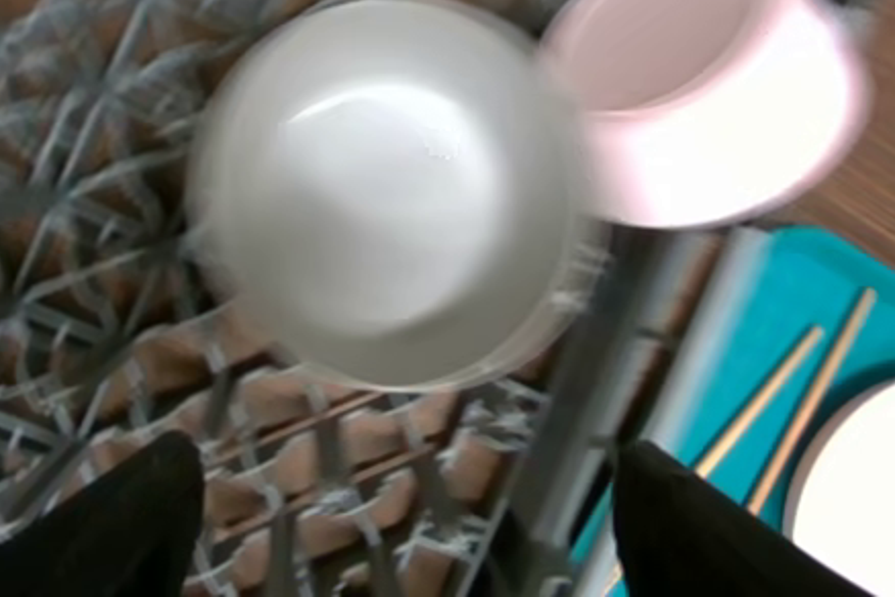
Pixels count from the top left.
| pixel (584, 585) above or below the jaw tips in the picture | Below |
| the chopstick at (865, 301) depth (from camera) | 37.8 centimetres |
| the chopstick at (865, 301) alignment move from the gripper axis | Right: 26.1 centimetres and down: 13.1 centimetres |
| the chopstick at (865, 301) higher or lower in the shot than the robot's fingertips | Higher |
